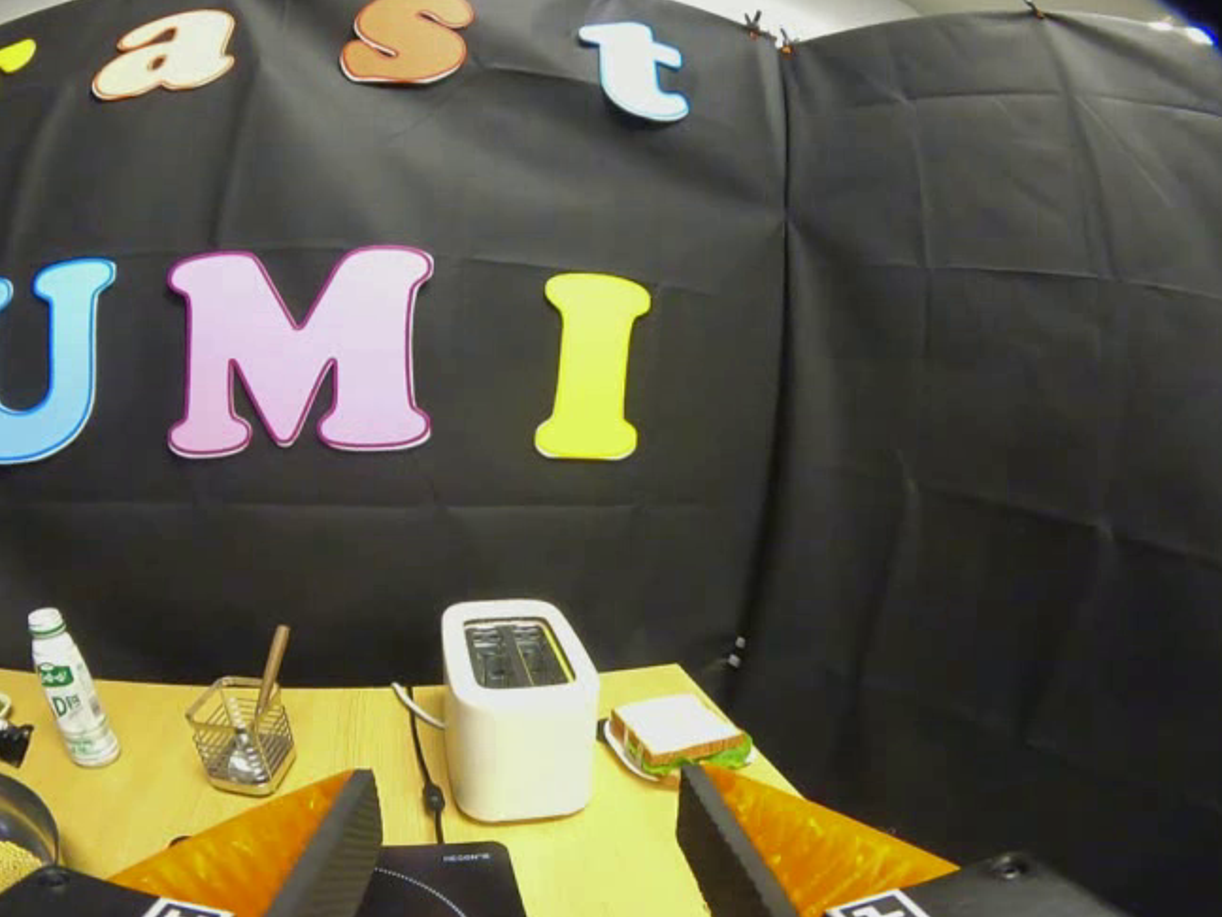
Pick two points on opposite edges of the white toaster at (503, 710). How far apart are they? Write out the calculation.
True size: about 12.3 cm
Edge pixels: (445, 712), (596, 708)
Size in pixels = sqrt((596 - 445)^2 + (712 - 708)^2) = 151 px
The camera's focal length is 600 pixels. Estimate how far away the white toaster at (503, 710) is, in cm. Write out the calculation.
Depth = focal length * true size / size in pixels = 600 * 12.3 / 151 = 48.9 cm
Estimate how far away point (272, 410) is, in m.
0.779
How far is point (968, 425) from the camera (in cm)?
70.0
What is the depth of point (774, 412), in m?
1.013
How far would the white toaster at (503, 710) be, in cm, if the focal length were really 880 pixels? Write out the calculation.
Depth = focal length * true size / size in pixels = 880 * 12.3 / 151 = 71.7 cm
